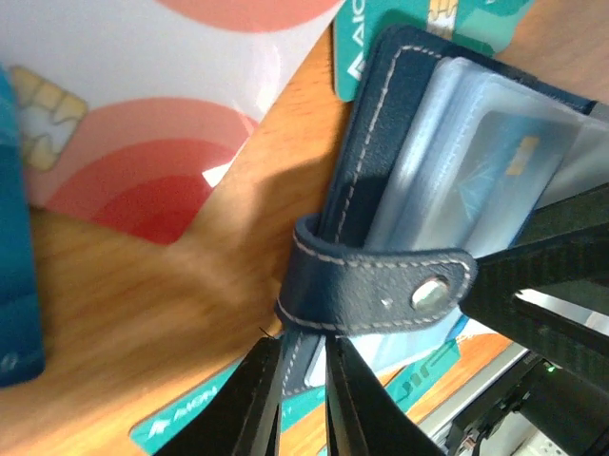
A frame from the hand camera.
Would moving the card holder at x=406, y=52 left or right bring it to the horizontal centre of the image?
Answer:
left
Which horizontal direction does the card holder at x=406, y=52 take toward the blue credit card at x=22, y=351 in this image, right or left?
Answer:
left
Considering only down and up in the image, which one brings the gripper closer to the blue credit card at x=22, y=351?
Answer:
up
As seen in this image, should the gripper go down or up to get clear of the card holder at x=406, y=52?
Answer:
down
